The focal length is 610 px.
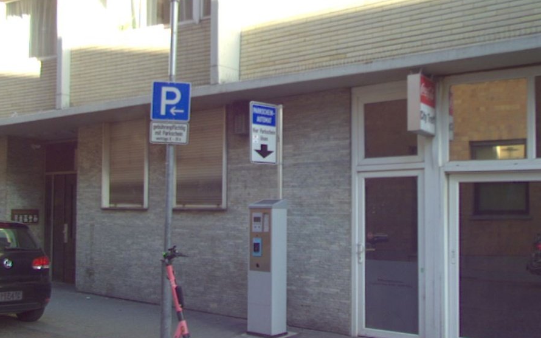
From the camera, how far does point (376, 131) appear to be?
7.58 metres

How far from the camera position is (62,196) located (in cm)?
1294

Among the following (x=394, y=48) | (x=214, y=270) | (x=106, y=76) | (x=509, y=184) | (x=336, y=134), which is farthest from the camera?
(x=106, y=76)

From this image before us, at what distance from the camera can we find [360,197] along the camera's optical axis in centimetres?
751

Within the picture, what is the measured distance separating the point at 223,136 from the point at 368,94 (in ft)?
8.27

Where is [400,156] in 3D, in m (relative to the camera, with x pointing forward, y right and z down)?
(7.22, 1.53, -0.15)

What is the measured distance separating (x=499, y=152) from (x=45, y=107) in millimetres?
8335

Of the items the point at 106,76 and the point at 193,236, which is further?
the point at 106,76

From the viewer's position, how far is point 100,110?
9.71m

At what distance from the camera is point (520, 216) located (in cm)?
653

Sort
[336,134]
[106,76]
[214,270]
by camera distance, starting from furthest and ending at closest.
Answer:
[106,76] → [214,270] → [336,134]

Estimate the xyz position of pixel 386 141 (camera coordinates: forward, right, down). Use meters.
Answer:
(7.40, 1.41, -0.32)

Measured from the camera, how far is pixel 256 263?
837 centimetres

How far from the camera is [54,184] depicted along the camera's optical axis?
14586mm

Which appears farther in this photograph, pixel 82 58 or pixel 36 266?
pixel 82 58

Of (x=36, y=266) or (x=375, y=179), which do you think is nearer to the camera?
(x=375, y=179)

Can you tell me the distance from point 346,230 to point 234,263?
1.94m

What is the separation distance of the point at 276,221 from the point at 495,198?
99.2 inches

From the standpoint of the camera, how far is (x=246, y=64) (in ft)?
27.8

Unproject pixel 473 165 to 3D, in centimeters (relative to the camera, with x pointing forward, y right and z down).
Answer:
(682, 226, -3)

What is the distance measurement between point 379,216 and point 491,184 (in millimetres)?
1343

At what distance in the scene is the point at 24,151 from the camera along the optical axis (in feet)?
43.0

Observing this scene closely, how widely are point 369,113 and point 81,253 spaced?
630 cm
